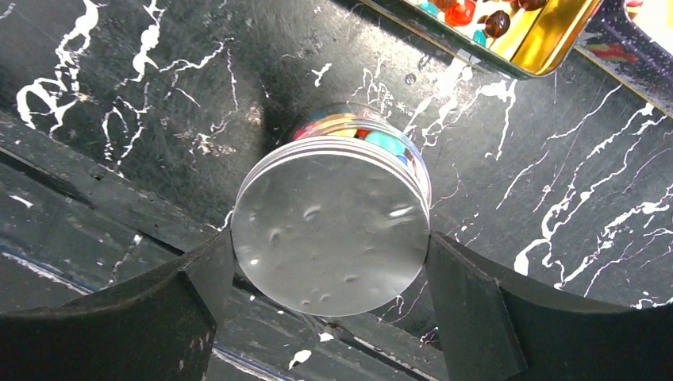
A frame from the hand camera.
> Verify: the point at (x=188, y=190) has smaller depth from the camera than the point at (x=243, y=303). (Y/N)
Y
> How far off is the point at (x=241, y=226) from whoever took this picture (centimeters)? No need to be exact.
14 centimetres
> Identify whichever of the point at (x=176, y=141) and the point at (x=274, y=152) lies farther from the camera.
the point at (x=176, y=141)
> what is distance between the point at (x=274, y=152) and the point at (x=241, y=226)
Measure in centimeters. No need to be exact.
3 centimetres
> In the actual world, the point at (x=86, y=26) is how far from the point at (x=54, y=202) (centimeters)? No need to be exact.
12 centimetres
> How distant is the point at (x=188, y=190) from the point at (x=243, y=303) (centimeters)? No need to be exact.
10 centimetres
